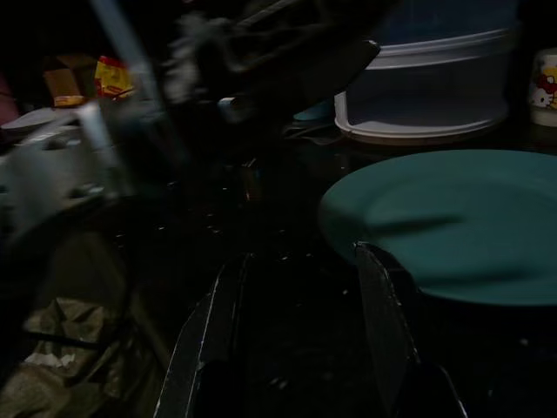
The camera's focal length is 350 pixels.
The distance from the camera to point x=43, y=245 is 17 cm.
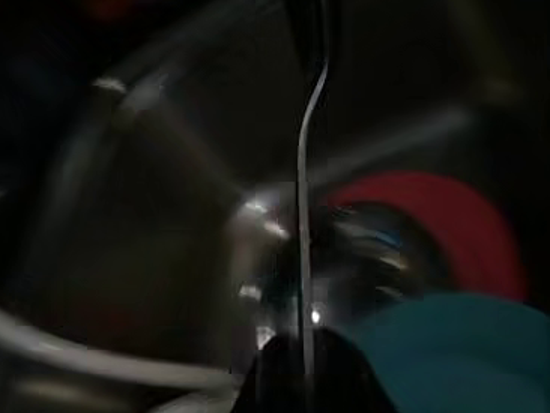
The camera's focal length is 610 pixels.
The distance from the camera to point x=39, y=242 is 43 cm.
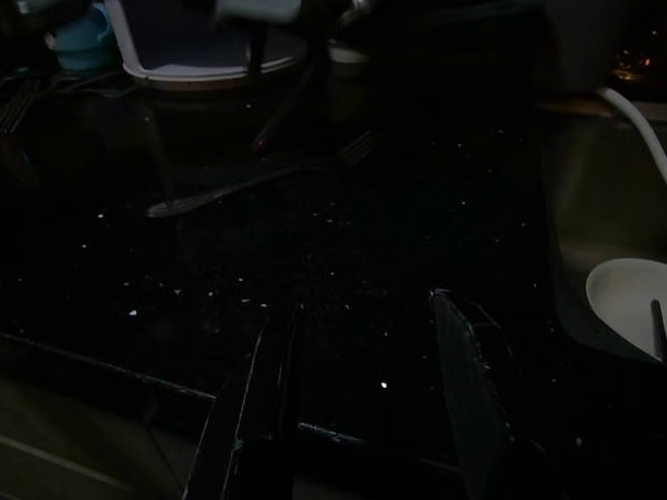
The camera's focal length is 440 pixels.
The distance from the camera to point x=61, y=351 is 20 cm.
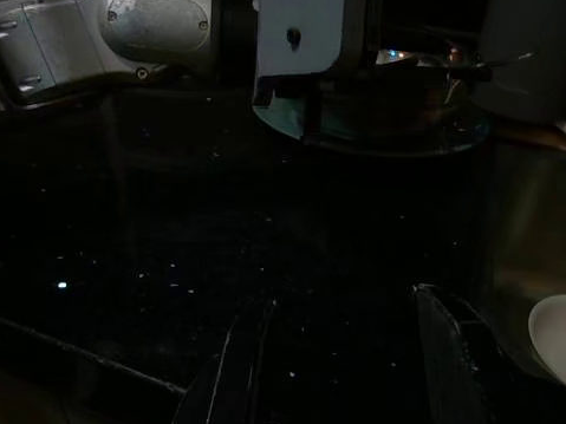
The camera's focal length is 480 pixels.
The distance from the camera to point x=121, y=59 is 24 cm.
